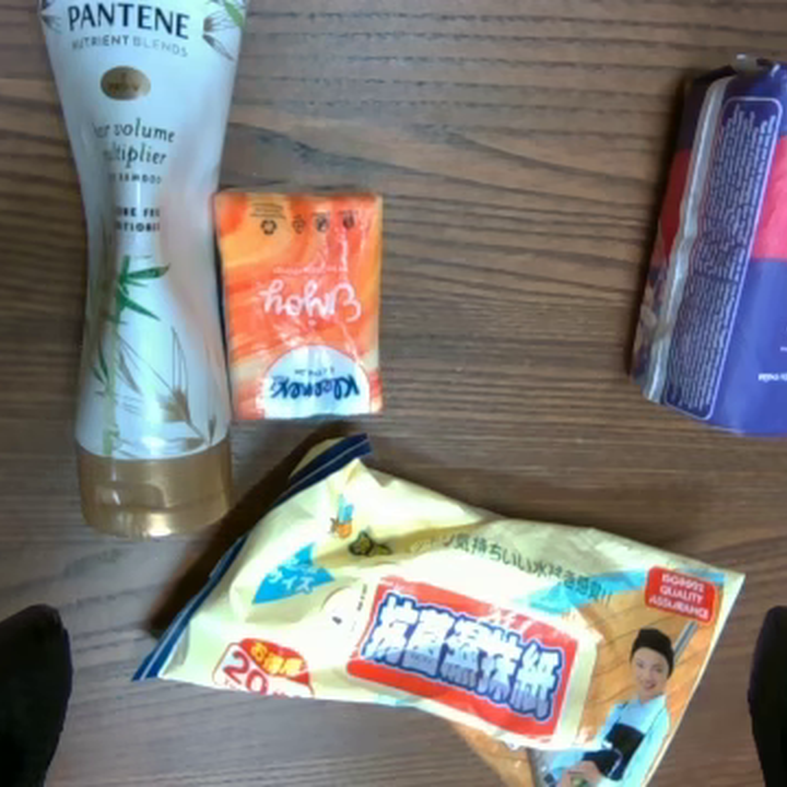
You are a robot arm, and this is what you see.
If you ran np.fliplr on the photo, which side would the Pantene tube appear on, left or right? Right
From the camera's view, which side of the Pantene tube, left or right, is nearer to the gripper? Right
